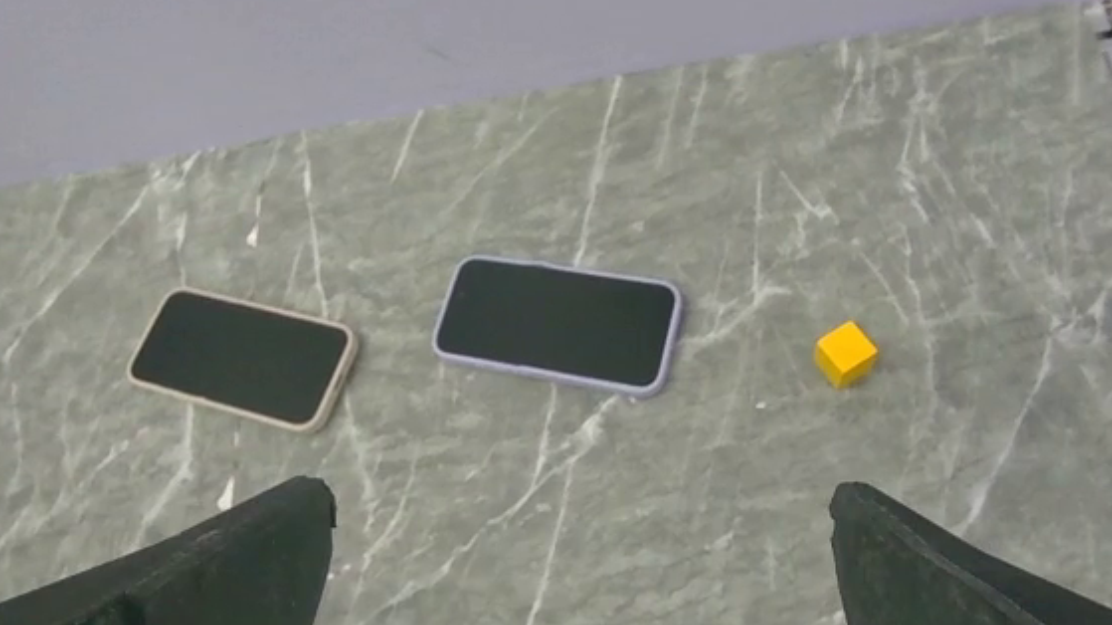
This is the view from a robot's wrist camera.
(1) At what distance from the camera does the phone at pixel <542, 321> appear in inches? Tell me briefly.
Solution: 21.5 inches.
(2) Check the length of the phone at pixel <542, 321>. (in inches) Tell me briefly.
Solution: Roughly 5.9 inches.
